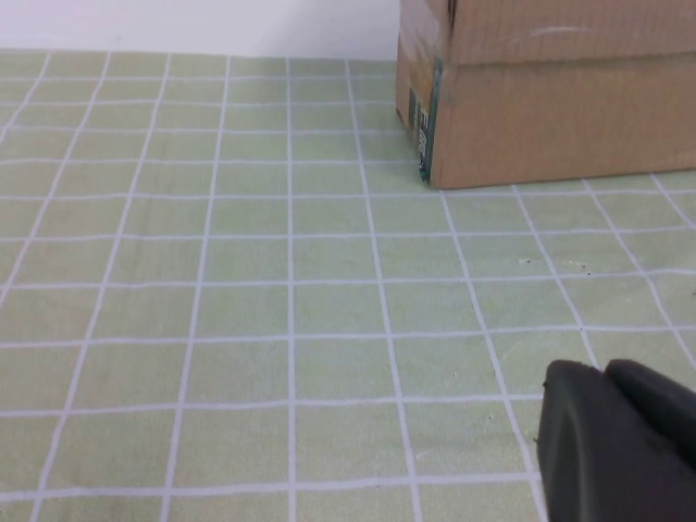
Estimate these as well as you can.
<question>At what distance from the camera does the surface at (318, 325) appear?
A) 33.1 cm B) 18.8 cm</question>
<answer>A</answer>
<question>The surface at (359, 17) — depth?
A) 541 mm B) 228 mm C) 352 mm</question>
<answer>A</answer>
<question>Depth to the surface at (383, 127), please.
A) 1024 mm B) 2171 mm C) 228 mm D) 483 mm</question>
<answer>D</answer>
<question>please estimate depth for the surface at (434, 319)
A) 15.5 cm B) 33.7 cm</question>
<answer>B</answer>
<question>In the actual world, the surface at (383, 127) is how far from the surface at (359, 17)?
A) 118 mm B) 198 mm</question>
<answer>A</answer>
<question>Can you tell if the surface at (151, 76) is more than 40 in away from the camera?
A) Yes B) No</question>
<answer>B</answer>
